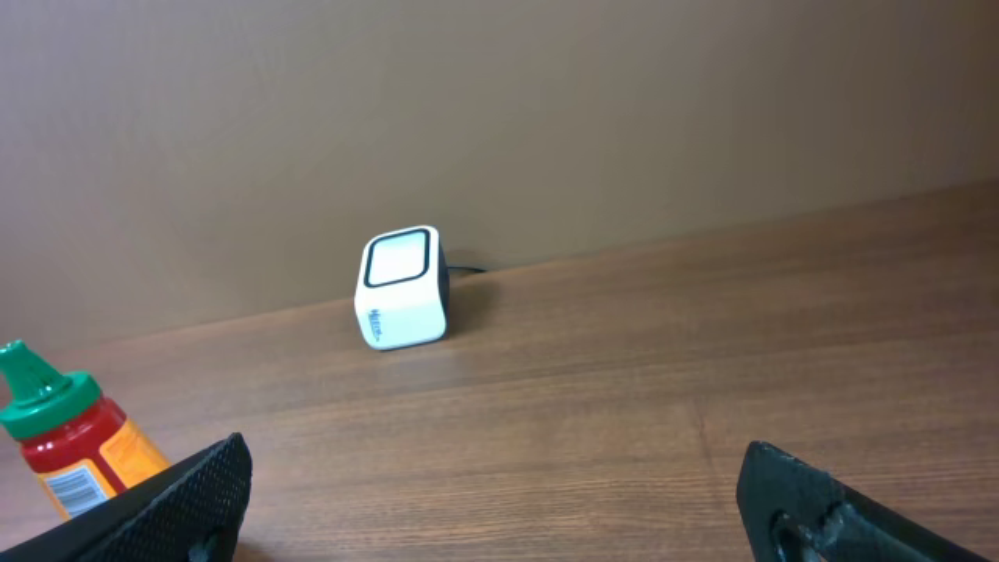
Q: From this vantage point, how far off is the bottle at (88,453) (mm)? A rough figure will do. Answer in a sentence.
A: The z-distance from the camera to the bottle at (88,453) is 259mm.
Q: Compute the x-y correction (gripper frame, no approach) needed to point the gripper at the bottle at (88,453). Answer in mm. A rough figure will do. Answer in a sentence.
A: To line the gripper up with the bottle at (88,453) in its own frame, it should move 211mm left and 119mm down.
